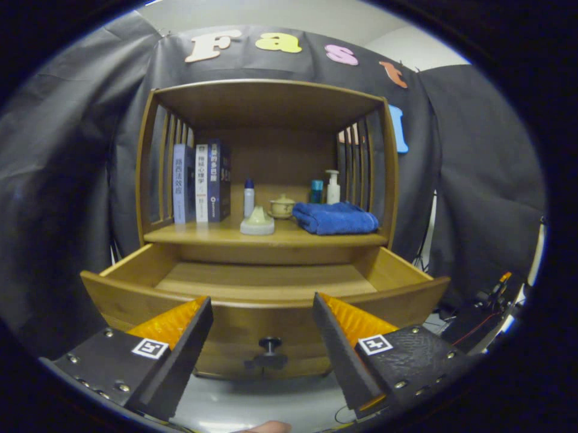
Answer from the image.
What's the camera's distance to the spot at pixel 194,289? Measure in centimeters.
About 34.7 cm.
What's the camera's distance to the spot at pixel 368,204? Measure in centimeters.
About 50.6 cm.
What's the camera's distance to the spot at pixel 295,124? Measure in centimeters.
About 61.6 cm.
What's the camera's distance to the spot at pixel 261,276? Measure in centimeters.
About 44.5 cm.
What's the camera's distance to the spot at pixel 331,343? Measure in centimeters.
About 8.9 cm.
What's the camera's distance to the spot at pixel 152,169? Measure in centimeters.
About 58.8 cm.
